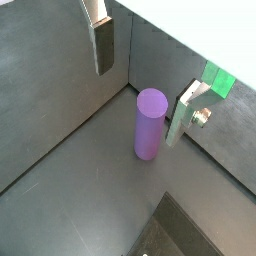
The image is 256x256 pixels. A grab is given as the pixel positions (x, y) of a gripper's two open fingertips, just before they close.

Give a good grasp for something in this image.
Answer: [[129, 114], [170, 124]]

